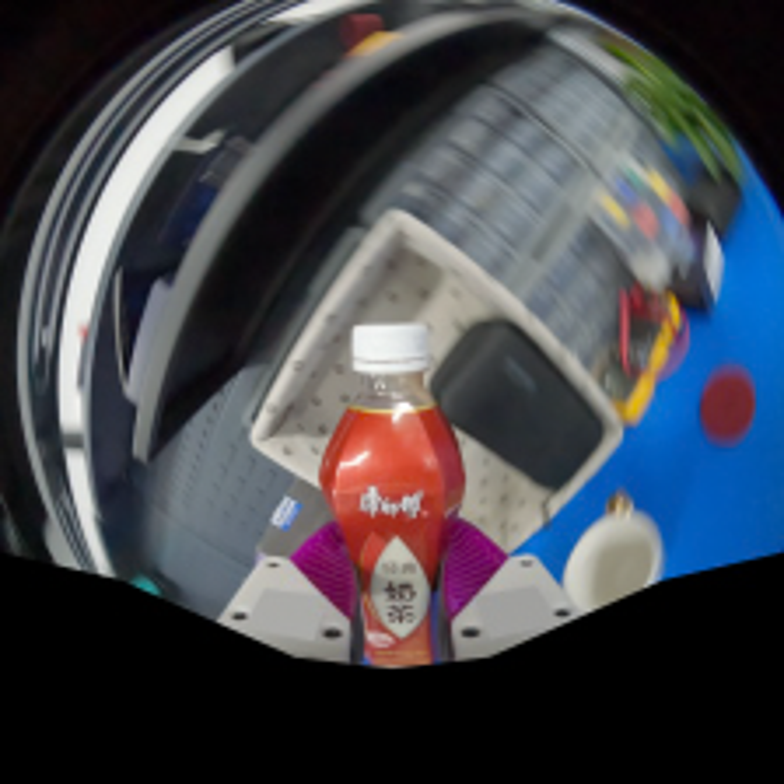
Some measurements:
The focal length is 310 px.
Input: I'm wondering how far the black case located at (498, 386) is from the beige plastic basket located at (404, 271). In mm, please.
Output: about 149mm
